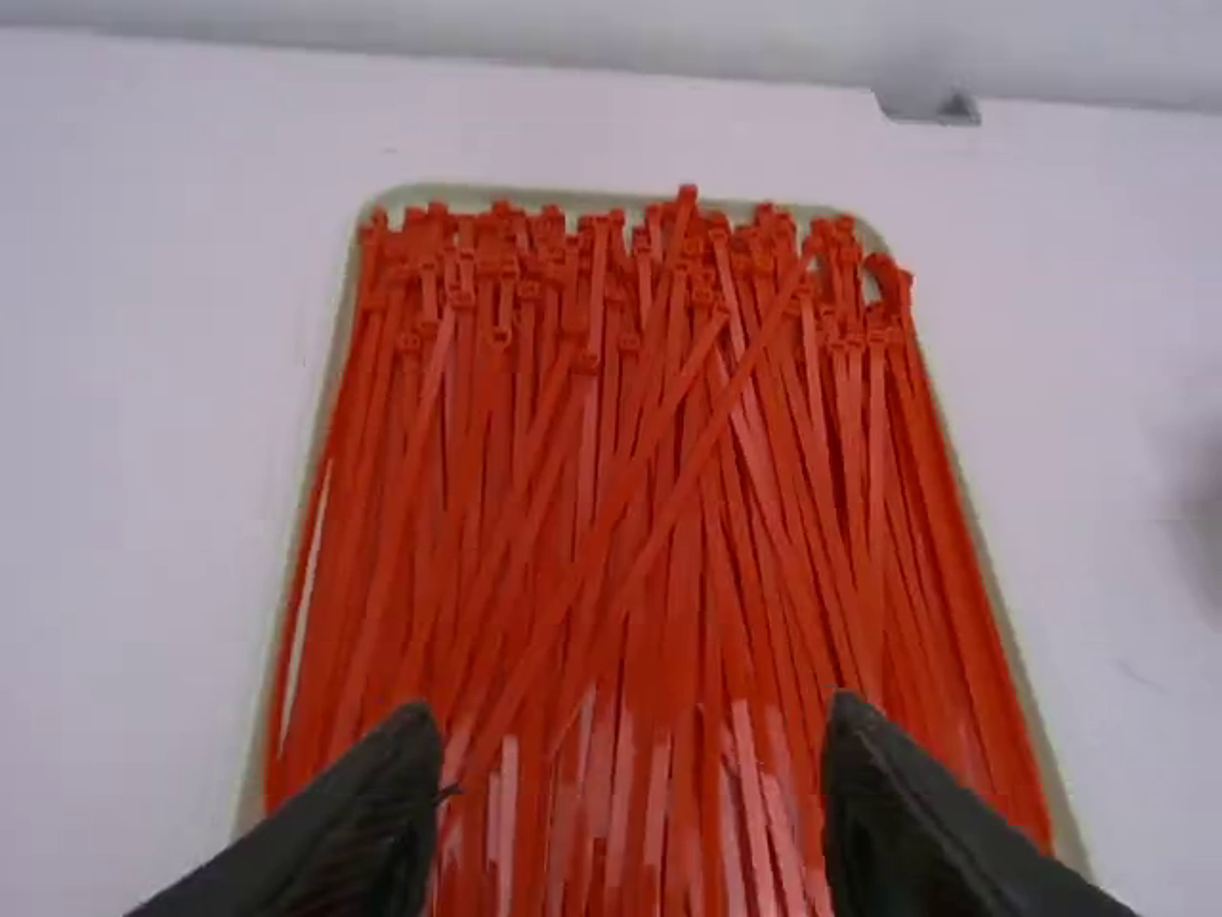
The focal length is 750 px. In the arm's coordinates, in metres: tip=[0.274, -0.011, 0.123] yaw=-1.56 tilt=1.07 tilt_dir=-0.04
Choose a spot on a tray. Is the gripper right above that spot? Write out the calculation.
Tray: at (304, 486)
Spot straight below the gripper: (585, 875)
Gap right in the image ≈ -0.107 m
Gap up in the image ≈ 0.124 m
Image right, in the arm's axes = (cos(yaw), sin(yaw)) = (cos(-1.56), sin(-1.56)) = (0.011, -1.000)
Image up, in the arm's axes = (-sin(yaw), cos(yaw)) = (1.000, 0.011)
Move = gap right × image right + gap up × image up = -0.107 × (0.011, -1.000) + 0.124 × (1.000, 0.011) = (0.123, 0.108) m
Goal = tip + move = (0.274, -0.011) + (0.123, 0.108) = (0.397, 0.097) m
Distance to move = √(0.123² + 0.108²) = 0.164 m
Lined up (within 0.02 m)? 0.164 ≥ 0.02, so no
